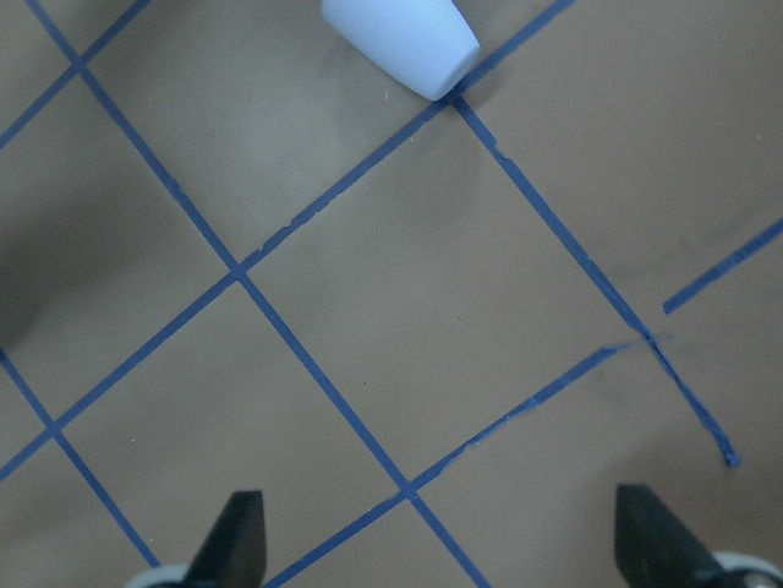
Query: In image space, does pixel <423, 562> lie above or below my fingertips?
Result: Below
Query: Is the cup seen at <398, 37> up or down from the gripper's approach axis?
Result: Up
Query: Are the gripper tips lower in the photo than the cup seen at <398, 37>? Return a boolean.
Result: True
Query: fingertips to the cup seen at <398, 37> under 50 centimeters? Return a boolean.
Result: True
